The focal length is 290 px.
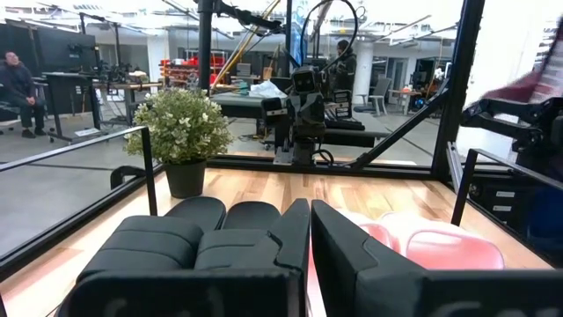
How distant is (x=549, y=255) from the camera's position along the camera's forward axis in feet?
1.462

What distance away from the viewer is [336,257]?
0.070m

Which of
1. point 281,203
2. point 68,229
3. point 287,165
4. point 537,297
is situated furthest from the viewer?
point 287,165

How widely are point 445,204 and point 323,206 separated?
2.083 feet

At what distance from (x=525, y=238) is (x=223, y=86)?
1.195 metres

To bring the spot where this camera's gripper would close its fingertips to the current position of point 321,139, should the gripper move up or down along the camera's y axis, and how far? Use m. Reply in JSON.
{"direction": "up", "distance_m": 0.076}

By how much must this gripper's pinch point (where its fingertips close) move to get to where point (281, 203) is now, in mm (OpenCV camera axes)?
(-16, 70, 485)

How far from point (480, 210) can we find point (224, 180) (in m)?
0.573

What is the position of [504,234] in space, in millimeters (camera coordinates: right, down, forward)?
(399, 133, 510)

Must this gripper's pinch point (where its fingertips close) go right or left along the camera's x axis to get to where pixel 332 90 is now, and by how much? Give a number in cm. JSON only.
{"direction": "right", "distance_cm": 10.8}

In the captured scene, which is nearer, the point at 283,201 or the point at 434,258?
the point at 434,258

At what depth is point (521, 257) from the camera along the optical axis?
0.445 m

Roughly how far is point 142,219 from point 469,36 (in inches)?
30.48

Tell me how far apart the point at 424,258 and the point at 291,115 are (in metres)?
0.403

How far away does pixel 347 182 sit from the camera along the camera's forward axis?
2.373ft

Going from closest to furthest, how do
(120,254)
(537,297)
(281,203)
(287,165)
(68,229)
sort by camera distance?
1. (537,297)
2. (120,254)
3. (68,229)
4. (281,203)
5. (287,165)

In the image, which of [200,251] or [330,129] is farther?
[330,129]

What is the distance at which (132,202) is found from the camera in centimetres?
56.3

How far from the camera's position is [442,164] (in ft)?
2.464

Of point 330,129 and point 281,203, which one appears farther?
point 330,129

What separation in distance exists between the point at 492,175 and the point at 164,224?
0.814m

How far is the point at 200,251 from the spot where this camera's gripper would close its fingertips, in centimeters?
18.4

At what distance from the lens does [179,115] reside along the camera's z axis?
519 millimetres

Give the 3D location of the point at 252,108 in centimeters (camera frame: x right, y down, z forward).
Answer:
(-12.1, -19.8, 107.8)

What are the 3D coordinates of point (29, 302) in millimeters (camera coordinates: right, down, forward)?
(-290, 161, 322)

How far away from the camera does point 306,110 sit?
56.3 centimetres

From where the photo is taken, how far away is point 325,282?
8.0 centimetres
